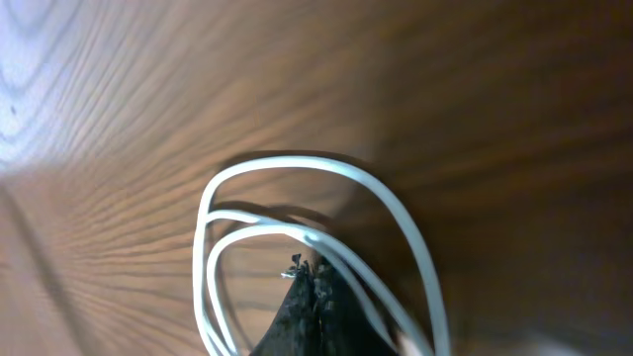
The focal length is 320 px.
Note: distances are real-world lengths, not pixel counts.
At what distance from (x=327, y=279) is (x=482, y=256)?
0.130 feet

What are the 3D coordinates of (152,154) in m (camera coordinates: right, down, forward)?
(-0.068, -0.009, 0.135)

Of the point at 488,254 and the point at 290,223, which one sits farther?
the point at 290,223

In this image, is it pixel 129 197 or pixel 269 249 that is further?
pixel 129 197

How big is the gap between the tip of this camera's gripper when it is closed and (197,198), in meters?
0.060

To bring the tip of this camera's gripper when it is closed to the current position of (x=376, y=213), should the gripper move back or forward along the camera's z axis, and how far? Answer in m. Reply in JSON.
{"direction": "back", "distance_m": 0.018}

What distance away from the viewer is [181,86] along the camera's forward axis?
0.353ft

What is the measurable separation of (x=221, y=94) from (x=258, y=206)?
0.119 feet

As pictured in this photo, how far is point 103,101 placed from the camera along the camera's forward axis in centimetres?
14.7

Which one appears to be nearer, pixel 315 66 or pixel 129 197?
pixel 315 66

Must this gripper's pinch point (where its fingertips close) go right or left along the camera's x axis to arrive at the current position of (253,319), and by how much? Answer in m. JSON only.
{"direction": "left", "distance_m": 0.024}

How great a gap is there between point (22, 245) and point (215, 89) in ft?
1.733

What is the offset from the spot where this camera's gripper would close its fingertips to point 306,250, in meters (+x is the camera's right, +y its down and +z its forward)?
(-0.002, -0.013, 0.001)

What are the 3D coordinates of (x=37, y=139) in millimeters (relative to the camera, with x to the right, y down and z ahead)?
(-204, -27, 235)

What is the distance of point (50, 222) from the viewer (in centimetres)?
29.5

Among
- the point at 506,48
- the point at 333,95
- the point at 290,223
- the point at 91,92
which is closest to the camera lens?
the point at 506,48

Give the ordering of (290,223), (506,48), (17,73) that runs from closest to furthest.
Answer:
(506,48), (290,223), (17,73)

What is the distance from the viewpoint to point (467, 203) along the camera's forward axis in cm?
6.4

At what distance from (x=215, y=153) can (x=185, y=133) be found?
1.6cm

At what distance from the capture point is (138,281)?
0.198m

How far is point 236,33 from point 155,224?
11.0 centimetres

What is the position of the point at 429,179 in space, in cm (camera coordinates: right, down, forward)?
(2.4, 0.1, 6.7)

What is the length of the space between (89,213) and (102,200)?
3.5cm

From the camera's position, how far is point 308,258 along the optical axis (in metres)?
0.097

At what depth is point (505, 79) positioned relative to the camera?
2.10 inches

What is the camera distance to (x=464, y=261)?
6.8 centimetres

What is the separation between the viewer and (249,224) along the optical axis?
10.9 centimetres
